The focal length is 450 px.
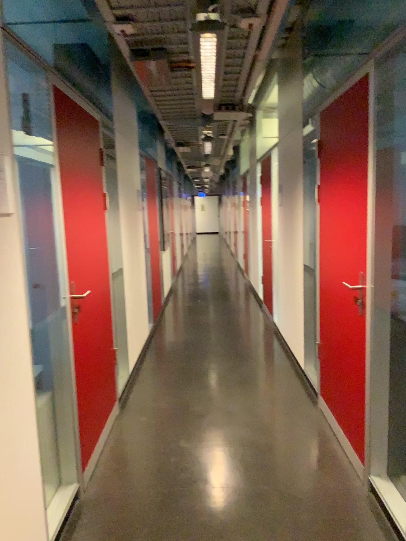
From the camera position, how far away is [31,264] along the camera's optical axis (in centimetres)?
216

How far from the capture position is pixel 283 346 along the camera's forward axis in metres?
4.41

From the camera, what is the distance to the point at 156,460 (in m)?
2.66

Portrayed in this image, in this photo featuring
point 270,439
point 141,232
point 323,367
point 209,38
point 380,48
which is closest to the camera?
point 380,48

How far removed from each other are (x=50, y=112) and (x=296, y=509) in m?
2.28

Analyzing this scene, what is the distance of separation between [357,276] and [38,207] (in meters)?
1.63

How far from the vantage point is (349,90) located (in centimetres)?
238

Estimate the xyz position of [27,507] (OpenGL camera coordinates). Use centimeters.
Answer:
(-66, -91, -168)

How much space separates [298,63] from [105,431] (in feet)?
10.6

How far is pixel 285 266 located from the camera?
4180 millimetres

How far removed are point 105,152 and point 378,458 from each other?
105 inches

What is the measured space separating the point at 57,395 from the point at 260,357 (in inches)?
100

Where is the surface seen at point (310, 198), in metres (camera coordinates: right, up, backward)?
(0.79, 0.48, -3.25)

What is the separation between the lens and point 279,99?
4.50 metres

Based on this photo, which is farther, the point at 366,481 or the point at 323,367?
the point at 323,367

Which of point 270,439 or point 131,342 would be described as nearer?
point 270,439

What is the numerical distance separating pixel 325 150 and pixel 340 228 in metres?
0.55

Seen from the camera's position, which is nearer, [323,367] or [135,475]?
[135,475]

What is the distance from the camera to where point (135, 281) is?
176 inches

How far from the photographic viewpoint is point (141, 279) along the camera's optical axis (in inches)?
191

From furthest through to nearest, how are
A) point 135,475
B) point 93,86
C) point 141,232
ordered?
point 141,232 > point 93,86 > point 135,475

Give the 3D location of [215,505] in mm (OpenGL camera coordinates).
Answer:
(68, -1211, -2254)

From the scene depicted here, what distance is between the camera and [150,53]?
2373mm
